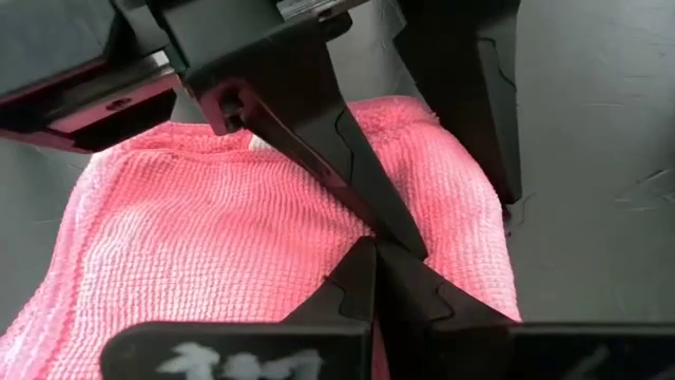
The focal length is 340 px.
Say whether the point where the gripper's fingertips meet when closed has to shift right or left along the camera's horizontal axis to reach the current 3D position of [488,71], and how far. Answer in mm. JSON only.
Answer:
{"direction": "right", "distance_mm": 37}

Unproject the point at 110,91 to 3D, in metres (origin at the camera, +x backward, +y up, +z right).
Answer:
(-0.081, 0.024, -0.055)

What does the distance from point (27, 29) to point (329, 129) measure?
6.8 centimetres

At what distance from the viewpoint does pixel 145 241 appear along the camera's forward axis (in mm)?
101

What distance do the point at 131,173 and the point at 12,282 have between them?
7.1 centimetres

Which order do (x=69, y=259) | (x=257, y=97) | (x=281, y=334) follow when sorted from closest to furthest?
1. (x=281, y=334)
2. (x=257, y=97)
3. (x=69, y=259)

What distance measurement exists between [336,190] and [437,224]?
1.23 inches

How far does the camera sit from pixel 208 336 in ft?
0.113

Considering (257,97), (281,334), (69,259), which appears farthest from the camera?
(69,259)

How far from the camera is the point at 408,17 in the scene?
126 millimetres

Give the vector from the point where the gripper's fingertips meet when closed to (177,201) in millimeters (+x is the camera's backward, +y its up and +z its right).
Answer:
(-2, 16, -64)

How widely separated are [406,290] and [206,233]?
63 mm

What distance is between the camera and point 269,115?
0.092 meters

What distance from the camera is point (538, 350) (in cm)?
3.5

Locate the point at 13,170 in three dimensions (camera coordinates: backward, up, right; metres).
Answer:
(-0.145, 0.009, -0.140)

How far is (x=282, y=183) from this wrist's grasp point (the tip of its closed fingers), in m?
0.037

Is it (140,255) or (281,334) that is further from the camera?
(140,255)

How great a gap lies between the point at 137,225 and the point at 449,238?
0.094 metres

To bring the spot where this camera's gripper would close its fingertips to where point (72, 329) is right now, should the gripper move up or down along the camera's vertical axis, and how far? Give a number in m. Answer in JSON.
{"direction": "down", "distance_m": 0.023}

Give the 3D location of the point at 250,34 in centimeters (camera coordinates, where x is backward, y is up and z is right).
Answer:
(-8.1, 3.7, -2.1)

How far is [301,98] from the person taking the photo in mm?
91

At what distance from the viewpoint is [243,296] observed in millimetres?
97

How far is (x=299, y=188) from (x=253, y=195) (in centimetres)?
1.5

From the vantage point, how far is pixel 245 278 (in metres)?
0.097

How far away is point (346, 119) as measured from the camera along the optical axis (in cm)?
9.5

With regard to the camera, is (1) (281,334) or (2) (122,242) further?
(2) (122,242)

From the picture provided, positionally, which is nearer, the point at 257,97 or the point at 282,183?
the point at 257,97
